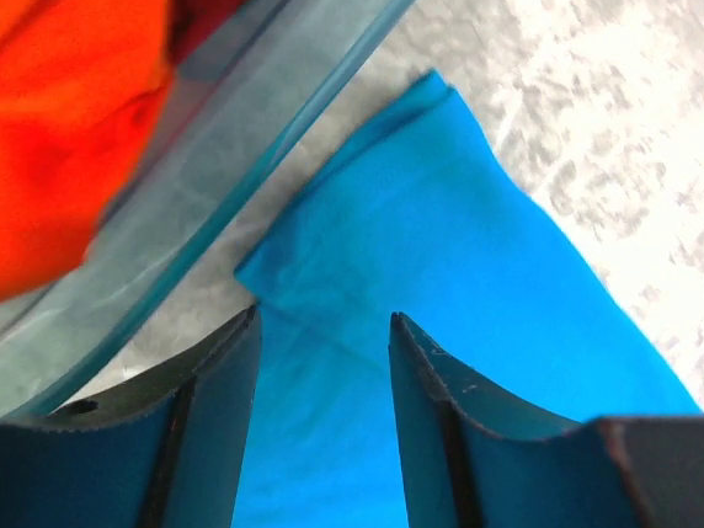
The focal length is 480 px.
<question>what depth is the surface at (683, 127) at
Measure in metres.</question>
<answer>0.224m</answer>
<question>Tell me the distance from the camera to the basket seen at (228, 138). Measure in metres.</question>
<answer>0.148m</answer>
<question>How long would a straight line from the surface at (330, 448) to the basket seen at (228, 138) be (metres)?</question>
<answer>0.140m</answer>
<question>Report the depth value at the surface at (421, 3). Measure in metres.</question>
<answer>0.155m</answer>
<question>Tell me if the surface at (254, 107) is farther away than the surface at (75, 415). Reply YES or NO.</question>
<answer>YES</answer>
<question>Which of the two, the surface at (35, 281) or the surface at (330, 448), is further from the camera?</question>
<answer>the surface at (330, 448)</answer>
